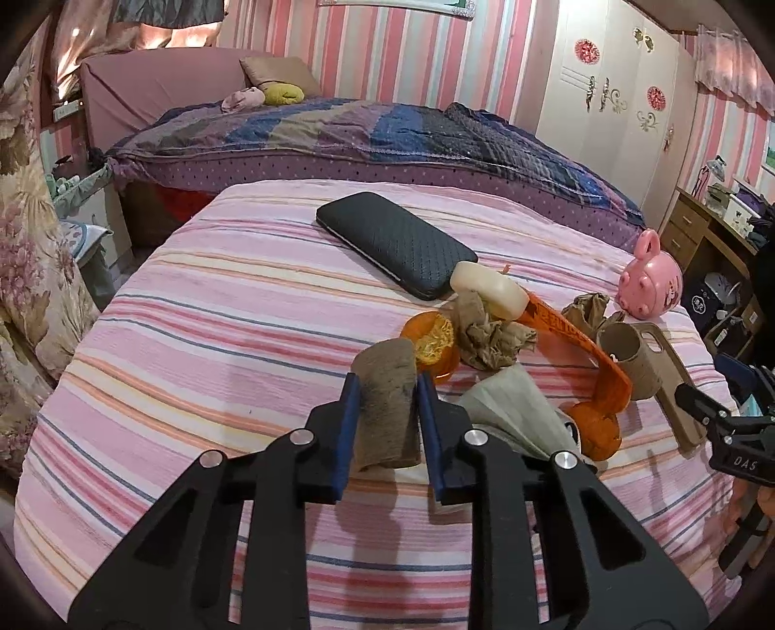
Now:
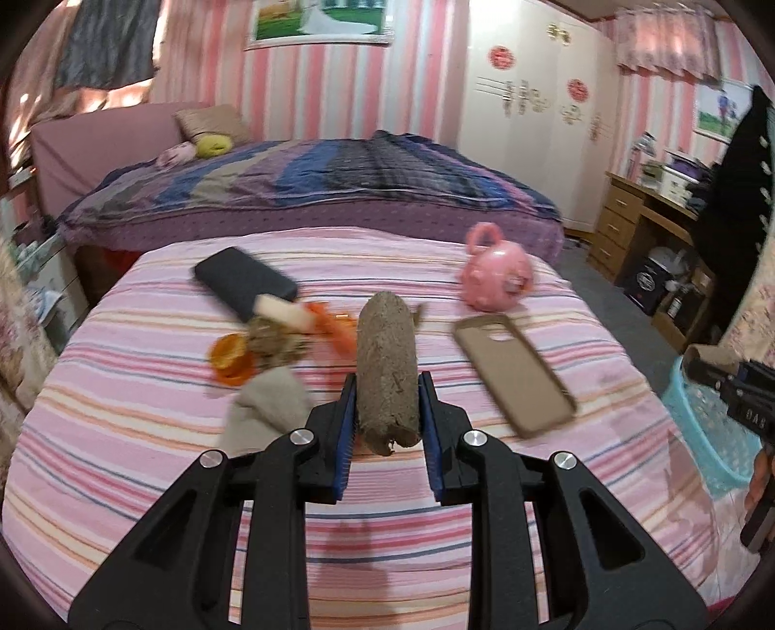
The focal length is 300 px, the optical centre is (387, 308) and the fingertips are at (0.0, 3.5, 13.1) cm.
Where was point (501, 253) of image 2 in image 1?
[662, 264]
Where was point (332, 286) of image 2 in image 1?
[504, 263]
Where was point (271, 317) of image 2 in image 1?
[489, 297]
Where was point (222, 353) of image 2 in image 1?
[418, 338]
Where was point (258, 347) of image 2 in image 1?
[481, 338]
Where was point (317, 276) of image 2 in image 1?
[484, 248]
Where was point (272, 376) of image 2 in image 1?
[513, 380]
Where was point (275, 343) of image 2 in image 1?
[491, 332]
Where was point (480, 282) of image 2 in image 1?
[645, 289]
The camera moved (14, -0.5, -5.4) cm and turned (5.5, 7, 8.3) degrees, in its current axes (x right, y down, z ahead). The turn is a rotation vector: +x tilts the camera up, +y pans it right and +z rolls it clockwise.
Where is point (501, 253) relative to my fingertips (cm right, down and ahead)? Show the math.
In image 1: (662, 264)
Lens distortion: too large to triangulate
Estimated depth ≈ 31.9 cm
Right of the camera ≈ 12.9 cm
Down from the camera ≈ -6.2 cm
From the fingertips = (right, down, depth) − fingertips = (12.9, -6.2, 31.9) − (0.0, 3.5, 13.1) = (12.9, -9.7, 18.8) cm
Between the fingers? no
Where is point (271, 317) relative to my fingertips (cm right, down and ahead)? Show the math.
In image 1: (489, 297)
Lens distortion: small
Corrected for the turn = (489, 297) rotated by (-5.5, -7, -8.3) degrees = (449, 314)
Parallax in x = 449 − 271 = 178 px
Pixels from centre = 449 − 387 = 62 px
Depth = (focal length × move right − pixels from centre × move ahead) / parallax = (300 × 14 − 62 × (-5.4)) / 178 = (4200 − (-334.8)) / 178 = 4534.8 / 178 = 25.5 cm
Right of the camera ≈ -10.3 cm
Down from the camera ≈ 0.8 cm
From the fingertips = (right, down, depth) − fingertips = (-10.3, 0.8, 25.5) − (0.0, 3.5, 13.1) = (-10.3, -2.7, 12.4) cm
Between the fingers? no
